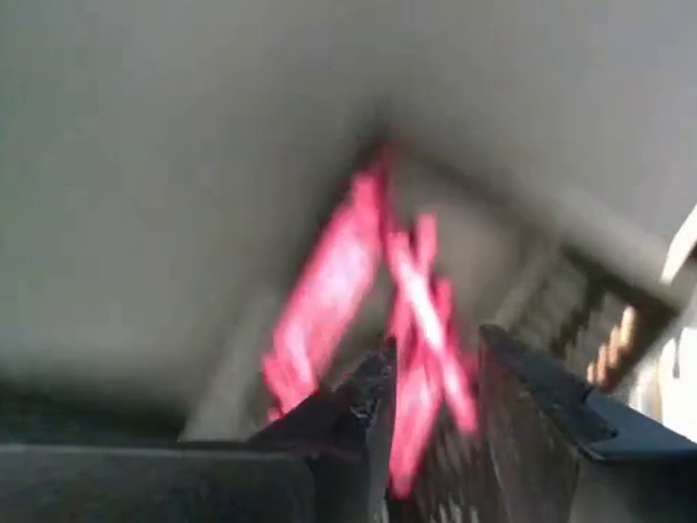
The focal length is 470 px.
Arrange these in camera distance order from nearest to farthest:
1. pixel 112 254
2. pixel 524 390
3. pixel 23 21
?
pixel 524 390, pixel 23 21, pixel 112 254

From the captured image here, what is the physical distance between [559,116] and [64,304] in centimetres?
17.5

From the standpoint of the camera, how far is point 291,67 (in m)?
0.137

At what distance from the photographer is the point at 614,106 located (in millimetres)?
151

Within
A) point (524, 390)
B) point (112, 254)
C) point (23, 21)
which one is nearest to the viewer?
point (524, 390)

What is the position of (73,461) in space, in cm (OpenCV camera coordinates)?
(-2.1, 1.5, 3.7)

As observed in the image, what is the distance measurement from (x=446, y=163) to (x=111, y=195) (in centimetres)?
10.5

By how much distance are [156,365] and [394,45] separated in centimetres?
13.6

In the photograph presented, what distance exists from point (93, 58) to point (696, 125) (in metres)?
0.193

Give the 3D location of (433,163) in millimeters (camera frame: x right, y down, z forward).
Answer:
(28, -32, 153)

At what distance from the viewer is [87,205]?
148 millimetres

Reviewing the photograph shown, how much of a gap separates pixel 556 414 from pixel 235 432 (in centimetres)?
15.4

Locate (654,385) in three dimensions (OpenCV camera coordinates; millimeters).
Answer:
(128, 52, 187)

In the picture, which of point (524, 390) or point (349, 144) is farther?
point (349, 144)

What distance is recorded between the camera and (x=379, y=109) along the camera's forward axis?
5.69 inches

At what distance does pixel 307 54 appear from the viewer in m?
0.136

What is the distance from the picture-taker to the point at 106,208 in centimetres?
14.9

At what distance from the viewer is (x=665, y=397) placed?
0.184 metres

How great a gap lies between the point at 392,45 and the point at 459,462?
15.2cm

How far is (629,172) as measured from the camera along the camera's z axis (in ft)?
0.530

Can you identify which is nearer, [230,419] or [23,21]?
[23,21]

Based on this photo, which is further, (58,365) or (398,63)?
(58,365)

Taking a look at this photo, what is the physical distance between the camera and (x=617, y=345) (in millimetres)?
178
